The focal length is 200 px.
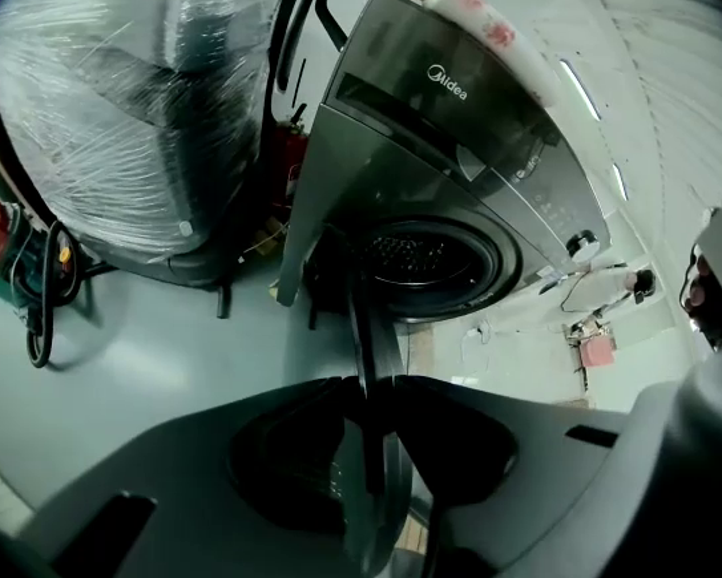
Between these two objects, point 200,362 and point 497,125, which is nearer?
point 497,125

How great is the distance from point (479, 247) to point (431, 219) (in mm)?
116

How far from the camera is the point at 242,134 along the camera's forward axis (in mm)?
404

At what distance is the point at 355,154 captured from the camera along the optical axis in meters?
0.216

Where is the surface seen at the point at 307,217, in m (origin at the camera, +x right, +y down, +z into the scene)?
(-0.091, -0.123, 0.326)

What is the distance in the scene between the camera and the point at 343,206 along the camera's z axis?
0.293 metres

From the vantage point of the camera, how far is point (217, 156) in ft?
1.183

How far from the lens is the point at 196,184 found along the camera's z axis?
348 millimetres

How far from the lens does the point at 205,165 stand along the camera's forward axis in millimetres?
342

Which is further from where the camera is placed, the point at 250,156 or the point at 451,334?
the point at 451,334

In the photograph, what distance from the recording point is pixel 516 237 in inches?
11.03

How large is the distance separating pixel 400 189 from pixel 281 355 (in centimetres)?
67.0

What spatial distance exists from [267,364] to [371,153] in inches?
27.85

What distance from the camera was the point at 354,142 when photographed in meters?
0.203

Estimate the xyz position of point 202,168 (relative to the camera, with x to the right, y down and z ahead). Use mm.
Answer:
(-358, -270, 339)

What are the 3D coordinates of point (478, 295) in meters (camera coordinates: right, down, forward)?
(0.311, 0.019, 0.491)

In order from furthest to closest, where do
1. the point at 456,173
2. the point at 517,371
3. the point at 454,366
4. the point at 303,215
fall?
the point at 517,371 → the point at 454,366 → the point at 303,215 → the point at 456,173

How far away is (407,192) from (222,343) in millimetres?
733

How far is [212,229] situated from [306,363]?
0.546 meters

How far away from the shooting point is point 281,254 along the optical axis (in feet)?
2.697

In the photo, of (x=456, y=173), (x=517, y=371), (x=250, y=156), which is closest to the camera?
(x=456, y=173)

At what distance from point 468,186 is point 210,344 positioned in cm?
82.6

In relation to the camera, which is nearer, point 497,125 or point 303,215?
point 497,125
